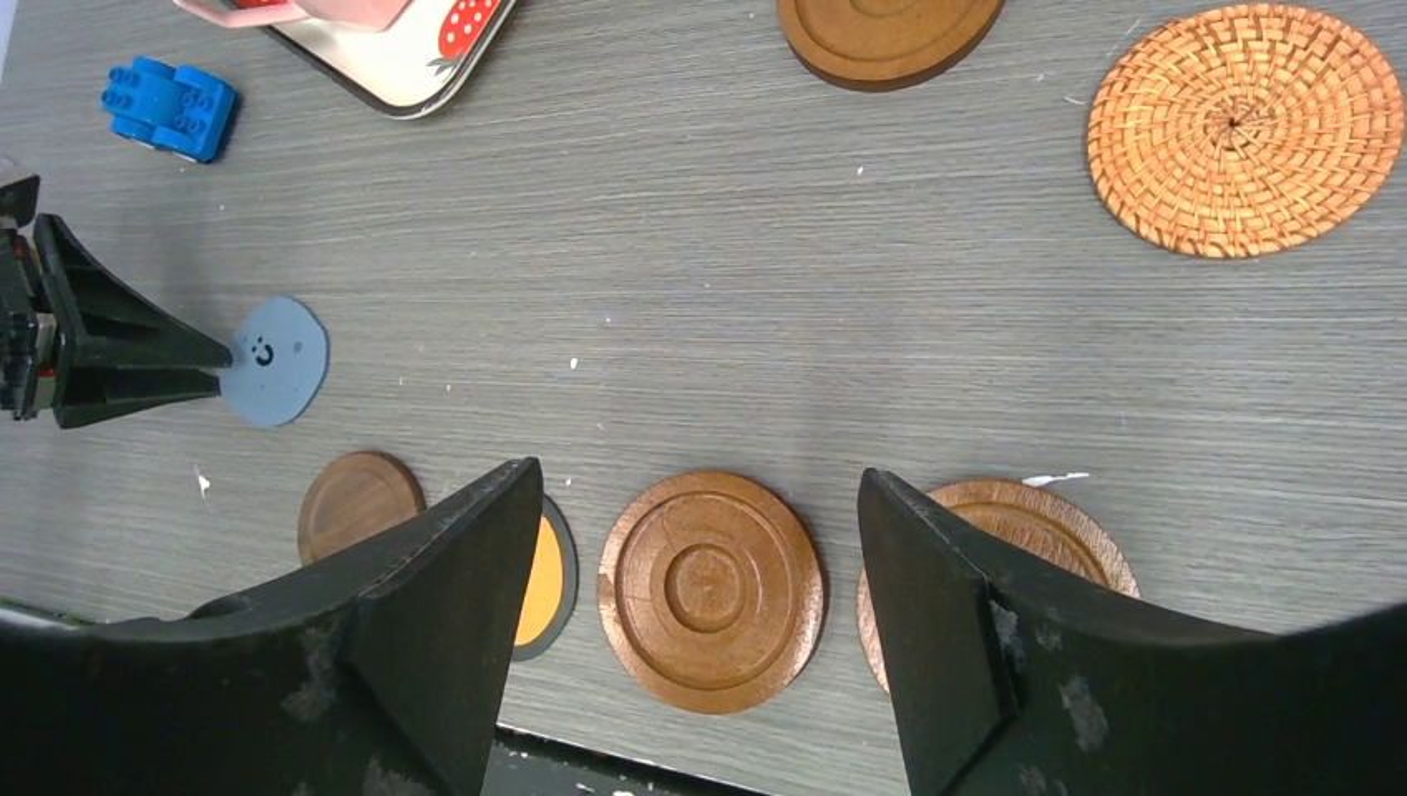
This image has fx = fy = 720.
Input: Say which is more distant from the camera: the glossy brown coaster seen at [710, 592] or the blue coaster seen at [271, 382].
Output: the blue coaster
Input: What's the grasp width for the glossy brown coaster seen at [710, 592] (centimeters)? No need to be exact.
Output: 11 cm
